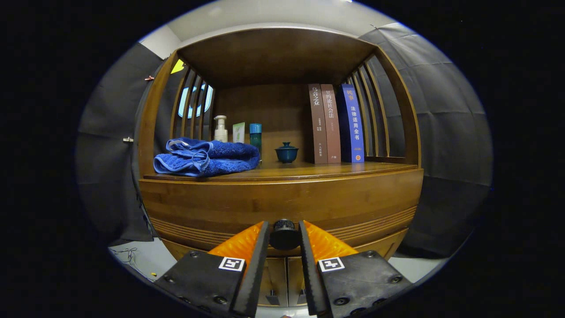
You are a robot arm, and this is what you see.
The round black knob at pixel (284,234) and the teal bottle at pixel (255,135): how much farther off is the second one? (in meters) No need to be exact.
About 0.30 metres
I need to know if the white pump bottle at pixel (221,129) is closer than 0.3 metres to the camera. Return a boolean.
False
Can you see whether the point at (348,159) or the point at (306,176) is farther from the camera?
The point at (348,159)
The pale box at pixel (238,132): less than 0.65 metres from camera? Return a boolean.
True
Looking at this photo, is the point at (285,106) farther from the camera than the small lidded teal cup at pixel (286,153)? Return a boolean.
True
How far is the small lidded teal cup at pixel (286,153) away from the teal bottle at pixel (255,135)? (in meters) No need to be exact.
About 0.12 metres
